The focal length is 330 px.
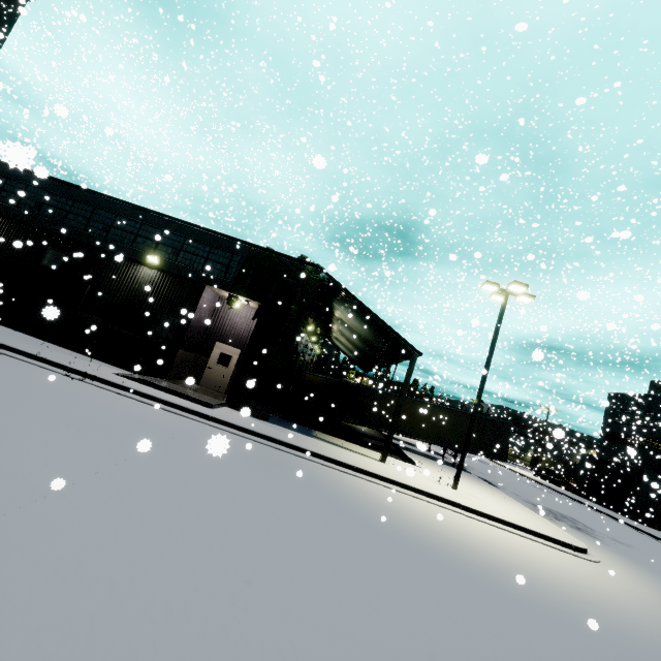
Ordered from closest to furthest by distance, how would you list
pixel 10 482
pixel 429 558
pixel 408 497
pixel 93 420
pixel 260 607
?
pixel 260 607 → pixel 10 482 → pixel 429 558 → pixel 93 420 → pixel 408 497

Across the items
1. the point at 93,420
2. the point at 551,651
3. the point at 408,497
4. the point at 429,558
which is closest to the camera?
the point at 551,651

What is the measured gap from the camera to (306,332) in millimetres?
20344

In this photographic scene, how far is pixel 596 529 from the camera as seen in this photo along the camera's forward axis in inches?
778

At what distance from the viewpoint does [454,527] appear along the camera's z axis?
1012 cm

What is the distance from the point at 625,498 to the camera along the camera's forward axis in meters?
33.1

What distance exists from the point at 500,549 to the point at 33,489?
11.1m

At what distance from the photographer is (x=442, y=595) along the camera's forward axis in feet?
19.0

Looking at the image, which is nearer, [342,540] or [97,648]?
[97,648]

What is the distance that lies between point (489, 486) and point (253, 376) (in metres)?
15.4

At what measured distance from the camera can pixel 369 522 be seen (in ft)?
26.5

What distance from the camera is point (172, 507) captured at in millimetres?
5566

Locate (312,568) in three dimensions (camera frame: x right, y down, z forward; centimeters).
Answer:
(-29, 376, 522)

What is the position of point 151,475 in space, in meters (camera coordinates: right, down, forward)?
(-3.51, 2.84, 6.47)

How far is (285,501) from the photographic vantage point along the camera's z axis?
7500 mm

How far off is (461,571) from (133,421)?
907cm

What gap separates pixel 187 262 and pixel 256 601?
15790mm

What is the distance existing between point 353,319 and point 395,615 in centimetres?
1591

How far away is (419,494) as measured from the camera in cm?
1240

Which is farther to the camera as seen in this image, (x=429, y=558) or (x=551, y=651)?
(x=429, y=558)

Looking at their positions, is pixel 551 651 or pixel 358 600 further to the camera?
pixel 551 651

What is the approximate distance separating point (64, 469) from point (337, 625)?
196 inches

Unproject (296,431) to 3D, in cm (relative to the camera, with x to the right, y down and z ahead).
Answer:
(-158, 474, 1557)
